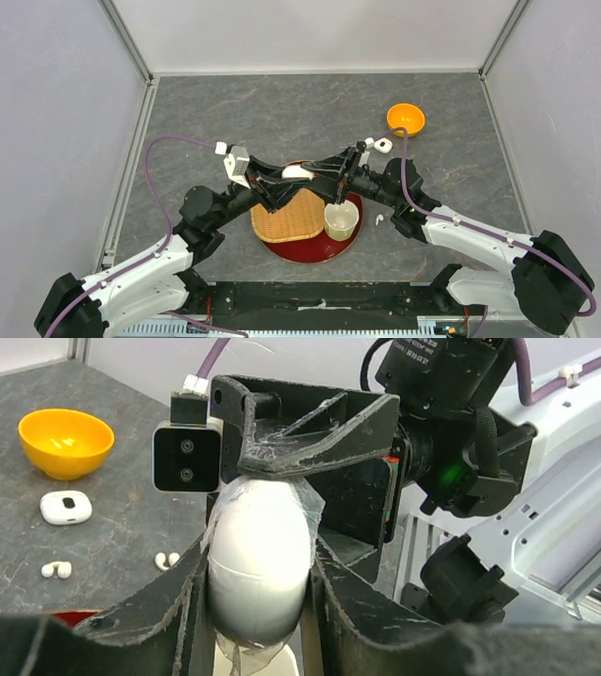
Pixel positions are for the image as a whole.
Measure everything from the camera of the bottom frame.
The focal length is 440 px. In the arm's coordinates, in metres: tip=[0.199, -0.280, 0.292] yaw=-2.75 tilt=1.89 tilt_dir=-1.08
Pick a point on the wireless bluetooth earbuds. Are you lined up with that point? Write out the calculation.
Wireless bluetooth earbuds: at (57, 569)
Where the gripper would land if lowered straight down: (259, 539)
Gap right in the image ≈ -0.137 m
Gap up in the image ≈ 0.223 m, ignoring height (the point only appears below the landing spot because of the viewpoint)
Image right, in the arm's axes = (cos(yaw), sin(yaw)) = (cos(-2.75), sin(-2.75)) = (-0.924, -0.382)
Image up, in the arm's axes = (-sin(yaw), cos(yaw)) = (0.382, -0.924)
Move = gap right × image right + gap up × image up = -0.137 × (-0.924, -0.382) + 0.223 × (0.382, -0.924) = (0.212, -0.154) m
Target = tip + move = (0.199, -0.280) + (0.212, -0.154) = (0.411, -0.434) m
Length of the move = √(0.212² + (-0.154)²) = 0.262 m
Lined up (within 0.02 m)? 0.262 ≥ 0.02, so no
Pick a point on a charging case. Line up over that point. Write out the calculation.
Charging case: at (66, 508)
Where the gripper would land if lowered straight down: (259, 539)
Gap right in the image ≈ -0.156 m
Gap up in the image ≈ 0.293 m
Image right, in the arm's axes = (cos(yaw), sin(yaw)) = (cos(-2.75), sin(-2.75)) = (-0.924, -0.382)
Image up, in the arm's axes = (-sin(yaw), cos(yaw)) = (0.382, -0.924)
Move = gap right × image right + gap up × image up = -0.156 × (-0.924, -0.382) + 0.293 × (0.382, -0.924) = (0.256, -0.211) m
Target = tip + move = (0.199, -0.280) + (0.256, -0.211) = (0.455, -0.491) m
Length of the move = √(0.256² + (-0.211)²) = 0.332 m
Lined up before the move (within 0.02 m)? 0.332 ≥ 0.02, so no
